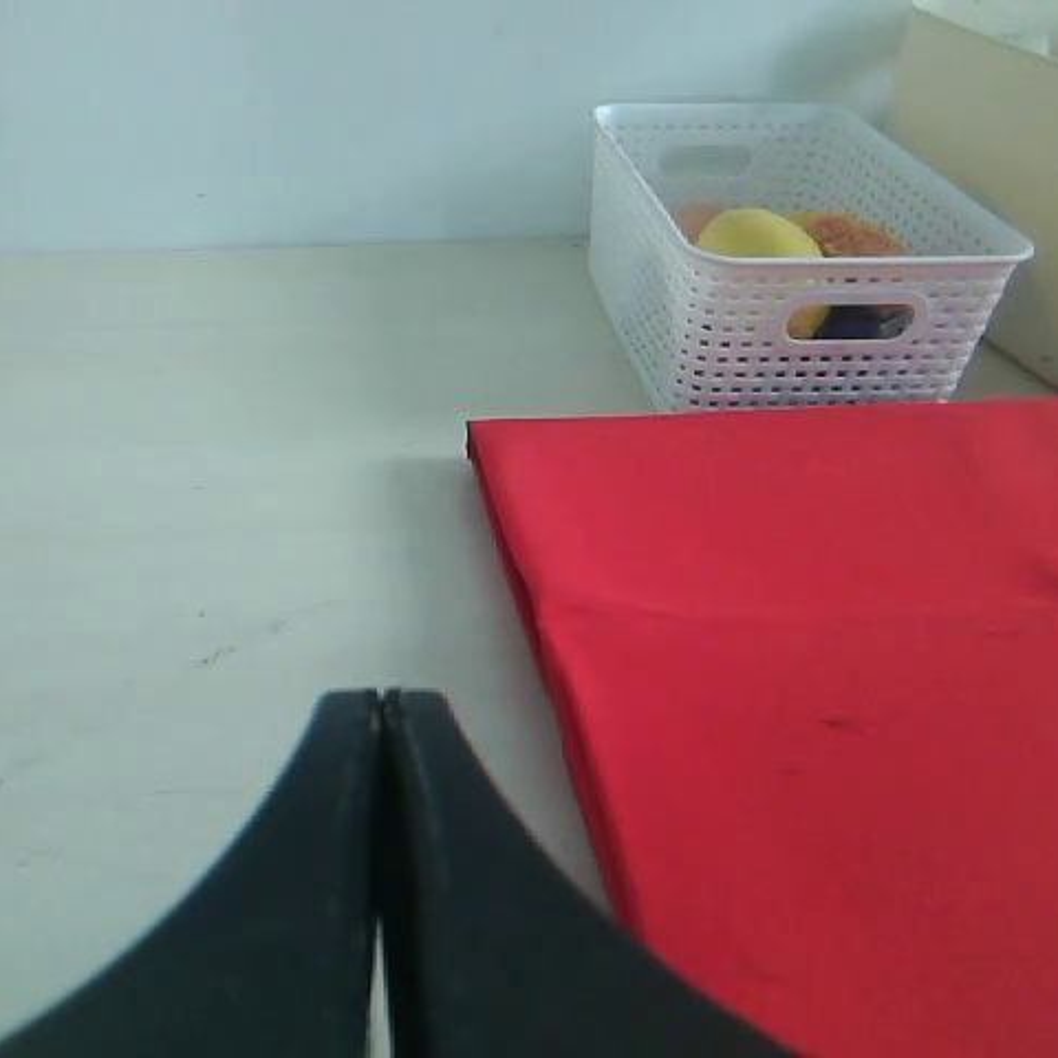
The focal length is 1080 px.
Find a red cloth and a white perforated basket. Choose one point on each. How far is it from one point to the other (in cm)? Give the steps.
Red cloth: at (807, 622), depth: about 37.8 cm
White perforated basket: at (699, 318), depth: about 46.0 cm
Offset across the image: about 11.8 cm
Depth offset = 46.0 - 37.8 = 8.2 cm
Straight-line distance = sqrt(offset across the image^2 + depth offset^2) = sqrt(11.8^2 + 8.2^2) = 14.4 cm
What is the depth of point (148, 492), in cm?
45.4
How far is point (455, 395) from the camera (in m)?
0.522
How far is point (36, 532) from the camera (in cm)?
43.2
